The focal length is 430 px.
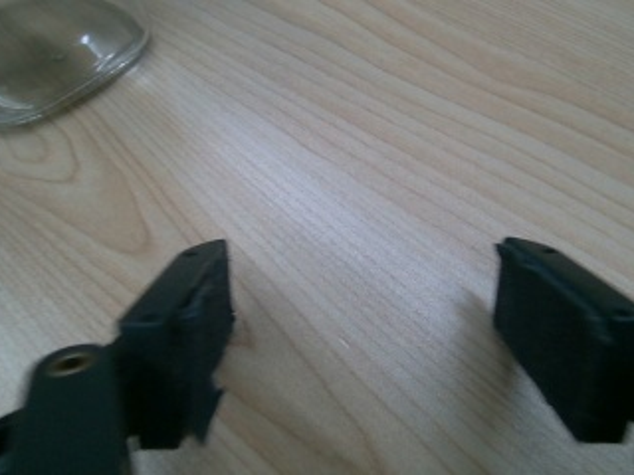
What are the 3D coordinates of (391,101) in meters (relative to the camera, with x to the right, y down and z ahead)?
(0.025, -0.046, 0.145)

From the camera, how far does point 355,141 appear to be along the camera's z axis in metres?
0.137

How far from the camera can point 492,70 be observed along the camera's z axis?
15.2 cm

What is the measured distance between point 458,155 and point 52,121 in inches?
5.23

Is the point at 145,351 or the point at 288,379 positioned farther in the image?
the point at 288,379

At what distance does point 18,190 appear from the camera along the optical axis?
0.130m

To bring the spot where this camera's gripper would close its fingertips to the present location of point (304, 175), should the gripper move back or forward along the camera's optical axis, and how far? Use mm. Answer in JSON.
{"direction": "forward", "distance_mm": 19}

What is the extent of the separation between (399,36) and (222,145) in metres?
0.081

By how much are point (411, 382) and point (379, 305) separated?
0.020 metres

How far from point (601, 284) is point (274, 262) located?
2.97 inches

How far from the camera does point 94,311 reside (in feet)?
0.366

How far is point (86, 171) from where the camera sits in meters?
0.133

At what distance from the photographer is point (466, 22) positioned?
0.543 feet

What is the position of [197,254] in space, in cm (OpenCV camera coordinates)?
(-2.4, 0.3, 8.7)

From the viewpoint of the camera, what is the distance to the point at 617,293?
2.70 inches

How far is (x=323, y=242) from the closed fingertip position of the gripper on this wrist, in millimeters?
14

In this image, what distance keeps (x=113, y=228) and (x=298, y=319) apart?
0.060 metres

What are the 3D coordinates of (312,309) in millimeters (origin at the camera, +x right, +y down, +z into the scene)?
(-1, 19, 111)

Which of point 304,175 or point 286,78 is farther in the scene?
point 286,78

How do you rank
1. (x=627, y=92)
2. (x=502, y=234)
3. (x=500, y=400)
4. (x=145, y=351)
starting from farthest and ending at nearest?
(x=627, y=92), (x=502, y=234), (x=500, y=400), (x=145, y=351)

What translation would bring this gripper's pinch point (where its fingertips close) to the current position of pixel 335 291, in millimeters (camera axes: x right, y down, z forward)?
(-7, 6, 1)

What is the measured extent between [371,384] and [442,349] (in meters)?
0.020

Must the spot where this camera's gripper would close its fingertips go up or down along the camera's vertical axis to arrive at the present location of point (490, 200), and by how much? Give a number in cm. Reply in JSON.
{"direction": "up", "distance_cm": 1.9}

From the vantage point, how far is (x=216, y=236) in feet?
0.399

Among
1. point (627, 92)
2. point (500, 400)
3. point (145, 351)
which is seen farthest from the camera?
point (627, 92)

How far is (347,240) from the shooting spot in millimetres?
120

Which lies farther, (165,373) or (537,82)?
(537,82)
